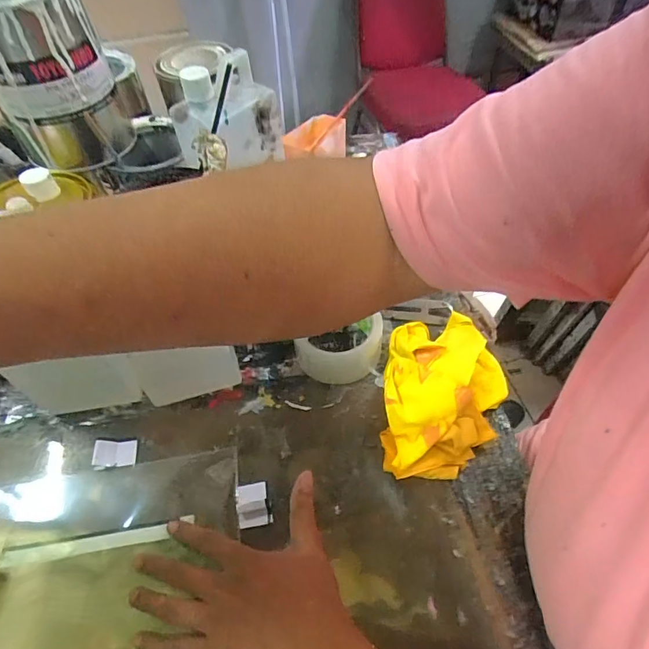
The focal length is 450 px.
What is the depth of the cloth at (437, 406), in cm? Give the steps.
Opposite edges: (452, 312), (452, 479)
True size ≈ 17.3 cm
Apparent size = 479 - 312 = 167 px
Depth = focal length · true size / apparent size = 450 · 17.3 / 167 = 46.6 cm
